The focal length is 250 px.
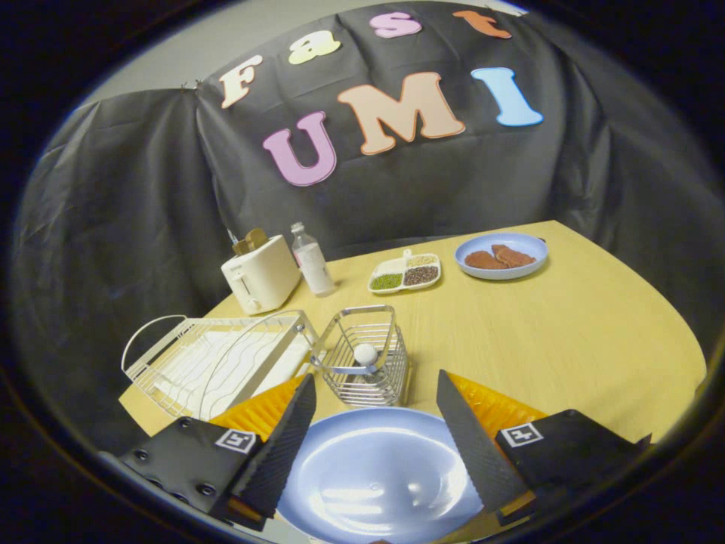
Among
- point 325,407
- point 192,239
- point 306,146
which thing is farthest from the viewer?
point 192,239

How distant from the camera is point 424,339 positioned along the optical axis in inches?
13.34

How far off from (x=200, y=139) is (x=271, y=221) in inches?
26.54

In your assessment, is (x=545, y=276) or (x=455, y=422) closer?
(x=455, y=422)

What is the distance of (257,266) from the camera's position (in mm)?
529

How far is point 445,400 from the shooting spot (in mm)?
120

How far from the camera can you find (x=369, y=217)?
2.697ft

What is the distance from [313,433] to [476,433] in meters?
0.211

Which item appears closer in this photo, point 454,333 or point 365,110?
point 454,333

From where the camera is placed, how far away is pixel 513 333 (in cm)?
27.8

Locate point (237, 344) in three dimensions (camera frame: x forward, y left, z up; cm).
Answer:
(47.2, 27.7, -17.7)

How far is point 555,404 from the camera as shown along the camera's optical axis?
16.0 centimetres

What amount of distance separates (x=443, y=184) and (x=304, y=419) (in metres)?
0.754

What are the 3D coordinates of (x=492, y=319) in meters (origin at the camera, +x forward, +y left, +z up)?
(0.319, -0.188, -0.079)

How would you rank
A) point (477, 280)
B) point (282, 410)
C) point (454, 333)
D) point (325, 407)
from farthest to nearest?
point (477, 280)
point (454, 333)
point (325, 407)
point (282, 410)

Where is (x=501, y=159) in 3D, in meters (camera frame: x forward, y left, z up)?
(0.574, -0.404, 0.392)

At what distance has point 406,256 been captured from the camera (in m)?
0.585

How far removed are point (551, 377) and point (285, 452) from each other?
0.279m

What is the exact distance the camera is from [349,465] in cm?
17.4

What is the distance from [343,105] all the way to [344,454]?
0.978m

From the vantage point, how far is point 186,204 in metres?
0.839

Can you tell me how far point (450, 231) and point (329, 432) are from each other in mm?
717

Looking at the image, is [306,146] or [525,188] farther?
[306,146]
